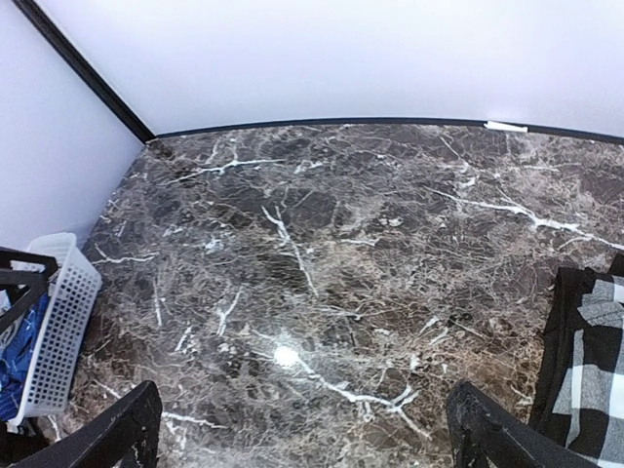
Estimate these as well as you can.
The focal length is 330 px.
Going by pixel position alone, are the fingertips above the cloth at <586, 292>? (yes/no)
no
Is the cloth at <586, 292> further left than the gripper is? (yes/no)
no
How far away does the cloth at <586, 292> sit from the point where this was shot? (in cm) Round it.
22
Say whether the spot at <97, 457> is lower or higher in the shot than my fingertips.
lower
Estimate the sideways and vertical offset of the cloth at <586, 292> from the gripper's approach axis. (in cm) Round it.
25 right, 5 down
